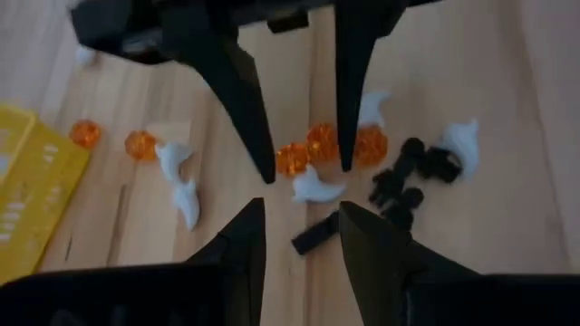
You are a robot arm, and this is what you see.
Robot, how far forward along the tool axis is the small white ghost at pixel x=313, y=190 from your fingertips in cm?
6.7 cm
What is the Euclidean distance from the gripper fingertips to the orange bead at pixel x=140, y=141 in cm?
16.8 cm
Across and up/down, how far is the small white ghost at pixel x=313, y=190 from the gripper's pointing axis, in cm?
0.3 cm to the right / 2.0 cm down
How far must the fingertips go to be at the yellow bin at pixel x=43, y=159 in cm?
20.5 cm
